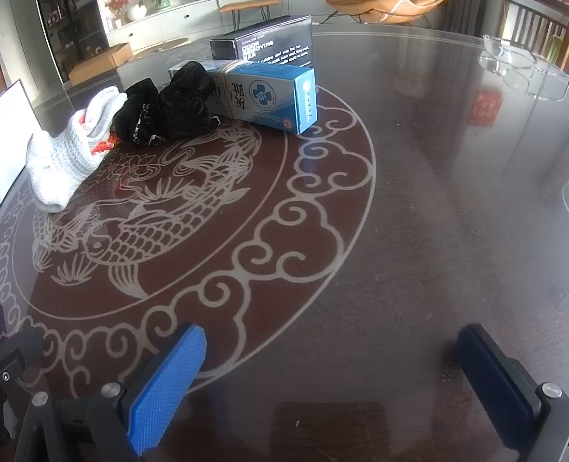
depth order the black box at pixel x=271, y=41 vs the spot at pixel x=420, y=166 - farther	The black box at pixel x=271, y=41.
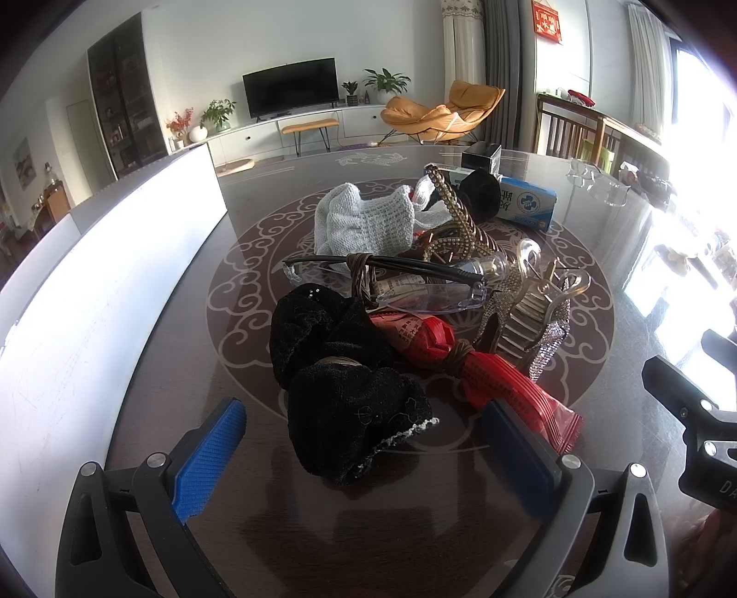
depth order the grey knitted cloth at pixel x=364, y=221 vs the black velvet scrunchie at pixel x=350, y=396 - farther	The grey knitted cloth.
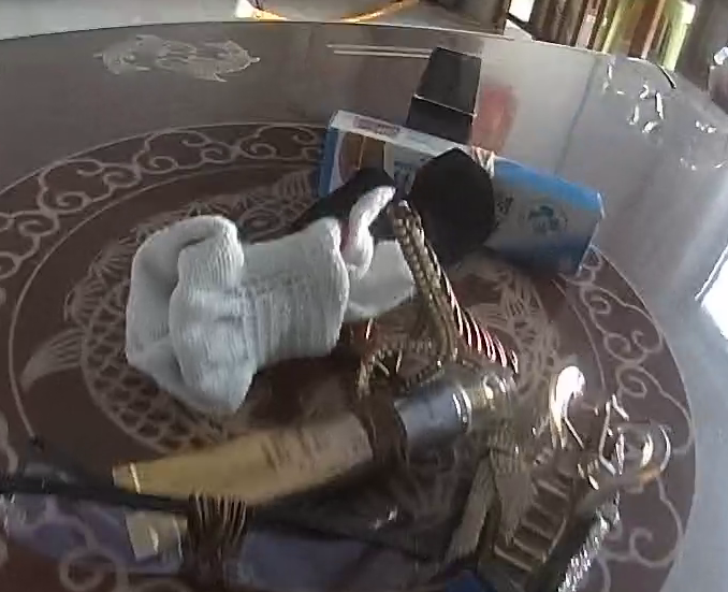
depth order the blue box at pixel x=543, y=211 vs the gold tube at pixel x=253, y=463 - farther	The blue box.
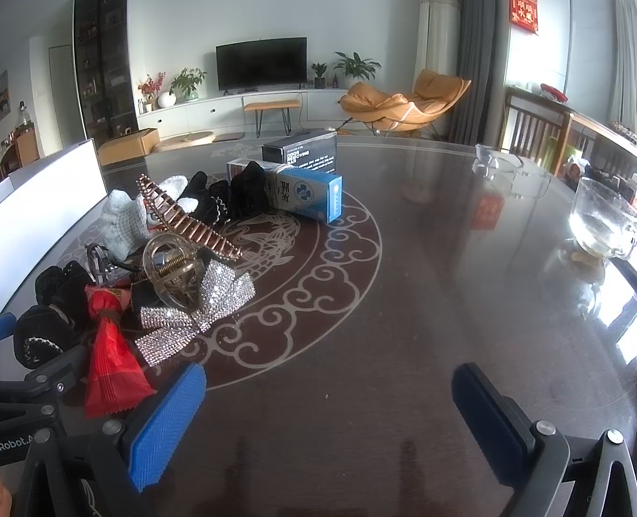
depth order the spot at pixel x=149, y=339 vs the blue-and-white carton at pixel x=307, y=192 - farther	The blue-and-white carton at pixel x=307, y=192.
